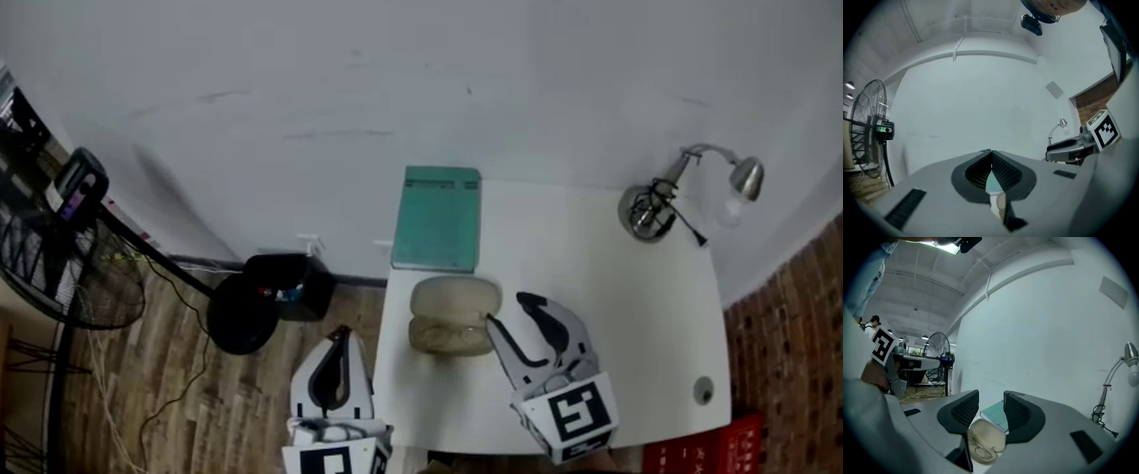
The nearer to the camera, of pixel (x=1021, y=323) and pixel (x=1034, y=375), is pixel (x=1034, y=375).
The estimated distance from pixel (x=1034, y=327) to pixel (x=975, y=320) is 90.2cm.
From the lens, pixel (x=985, y=336) is about 77.7cm away.
Pixel (x=975, y=320) sits 102.5cm from the camera.
From the viewpoint of this photo, pixel (x=1034, y=327) is 41.8cm away.
The photo places pixel (x=961, y=326) at a depth of 145.4cm.
From the viewpoint of this photo, pixel (x=954, y=326) is 206.1cm away.
distance from pixel (x=985, y=336) to pixel (x=961, y=326) is roughly 101.8cm
